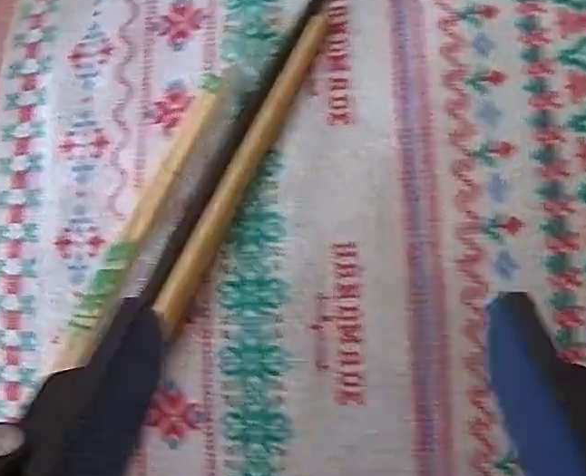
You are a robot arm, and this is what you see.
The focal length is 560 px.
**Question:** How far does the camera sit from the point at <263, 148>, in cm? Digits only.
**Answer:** 17.8

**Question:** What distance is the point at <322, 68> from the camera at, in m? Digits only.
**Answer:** 0.178

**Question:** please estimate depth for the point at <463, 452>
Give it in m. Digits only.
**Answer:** 0.152

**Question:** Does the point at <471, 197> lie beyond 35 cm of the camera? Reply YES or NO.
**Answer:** NO

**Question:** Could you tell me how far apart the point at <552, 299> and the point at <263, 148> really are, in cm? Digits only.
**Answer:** 8.4

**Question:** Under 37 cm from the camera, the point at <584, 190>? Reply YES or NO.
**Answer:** YES

